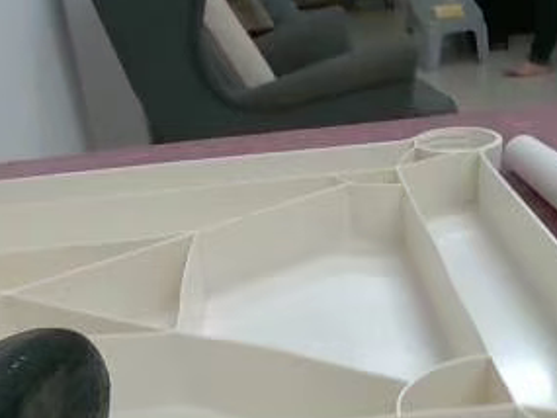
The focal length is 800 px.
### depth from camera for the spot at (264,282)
Seen from the camera, the spot at (264,282) lies at a depth of 0.369m.

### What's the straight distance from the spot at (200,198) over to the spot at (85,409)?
The spot at (200,198) and the spot at (85,409) are 0.315m apart.

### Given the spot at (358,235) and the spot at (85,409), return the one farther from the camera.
Comparing the spot at (85,409) and the spot at (358,235), the more distant object is the spot at (358,235).

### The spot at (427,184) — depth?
The scene depth at the spot at (427,184) is 0.418m.

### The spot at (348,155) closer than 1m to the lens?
Yes.

